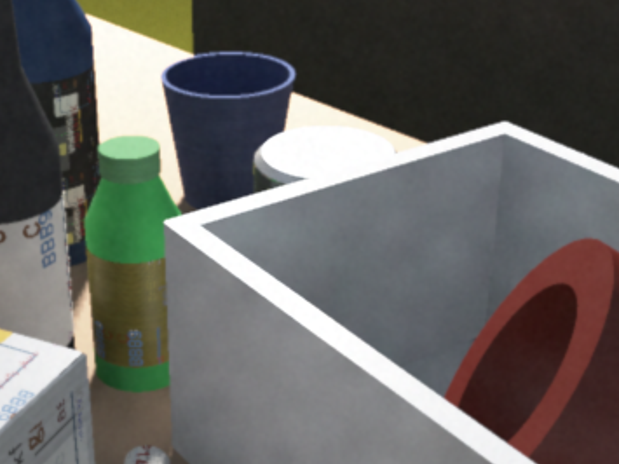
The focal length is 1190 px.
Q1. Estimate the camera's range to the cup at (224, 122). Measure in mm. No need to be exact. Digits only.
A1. 746

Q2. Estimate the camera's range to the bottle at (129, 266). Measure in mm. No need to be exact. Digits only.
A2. 569

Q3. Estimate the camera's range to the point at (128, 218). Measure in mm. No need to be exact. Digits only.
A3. 563

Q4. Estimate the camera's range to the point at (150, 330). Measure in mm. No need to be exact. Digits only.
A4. 588

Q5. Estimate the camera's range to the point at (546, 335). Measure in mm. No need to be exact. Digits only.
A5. 476

